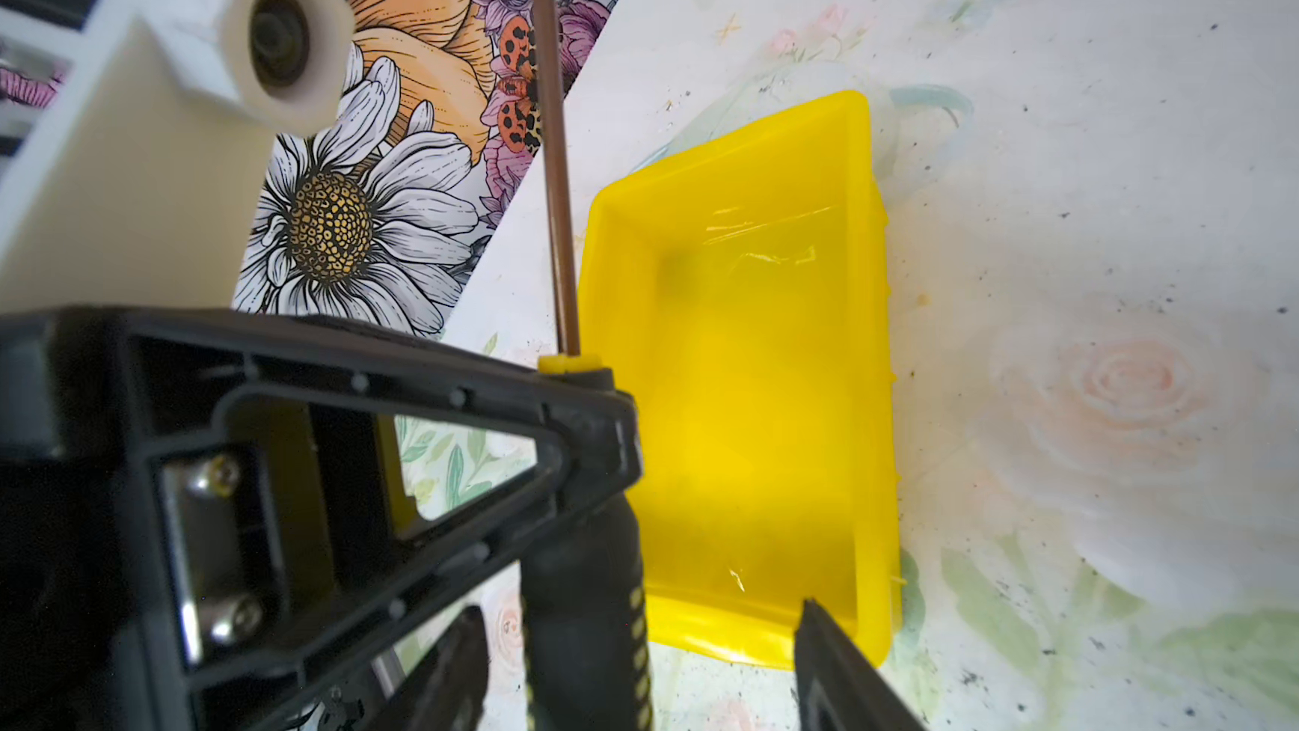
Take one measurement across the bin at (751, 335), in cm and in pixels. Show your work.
True size ≈ 24.3 cm
Opposite edges: (727, 134), (753, 665)
Apparent size = √((753 − 727)² + (665 − 134)²) = 532 px
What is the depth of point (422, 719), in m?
0.07
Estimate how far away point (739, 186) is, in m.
0.31
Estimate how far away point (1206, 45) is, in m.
0.23
